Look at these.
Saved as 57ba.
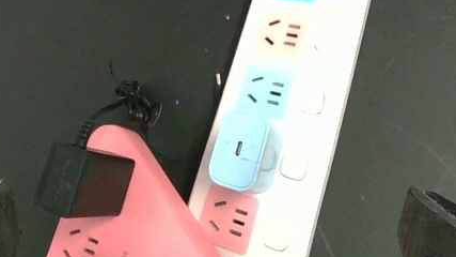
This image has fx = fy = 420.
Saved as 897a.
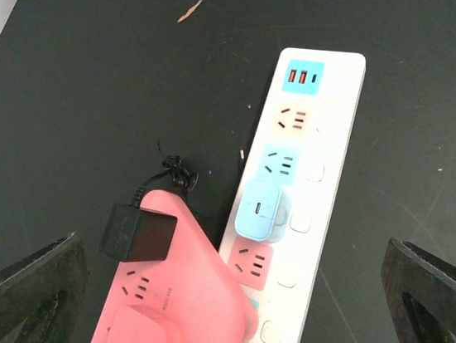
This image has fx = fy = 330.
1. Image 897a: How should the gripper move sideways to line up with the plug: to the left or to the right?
Left
